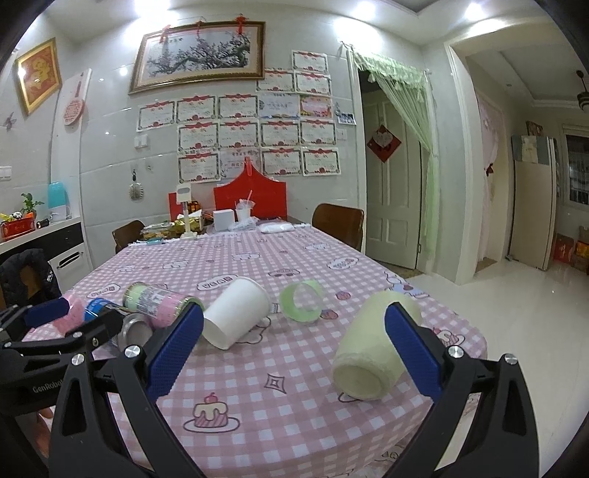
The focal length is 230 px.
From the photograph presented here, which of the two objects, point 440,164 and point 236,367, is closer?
point 236,367

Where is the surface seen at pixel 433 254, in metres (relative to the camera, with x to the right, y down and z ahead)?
(1.432, 0.143, 1.998)

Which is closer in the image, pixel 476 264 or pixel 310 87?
pixel 310 87

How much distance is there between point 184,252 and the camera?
69.8 cm

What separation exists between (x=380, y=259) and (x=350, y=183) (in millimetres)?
1261

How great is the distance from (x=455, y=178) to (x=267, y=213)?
5.666 ft

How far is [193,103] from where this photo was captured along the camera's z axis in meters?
1.18

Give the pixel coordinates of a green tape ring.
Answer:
(302, 300)

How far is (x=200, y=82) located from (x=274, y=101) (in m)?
0.53

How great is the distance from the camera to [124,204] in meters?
1.20

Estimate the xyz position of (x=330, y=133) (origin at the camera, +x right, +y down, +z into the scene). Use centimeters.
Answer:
(26.8, -75.6, 147.5)

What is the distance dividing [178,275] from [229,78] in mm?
1357

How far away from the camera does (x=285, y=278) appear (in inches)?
18.95

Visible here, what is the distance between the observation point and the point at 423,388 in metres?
0.07

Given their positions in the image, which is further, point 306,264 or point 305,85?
point 305,85

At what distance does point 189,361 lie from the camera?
23.2cm

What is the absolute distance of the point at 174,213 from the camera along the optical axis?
1166 millimetres

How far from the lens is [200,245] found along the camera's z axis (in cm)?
77.6
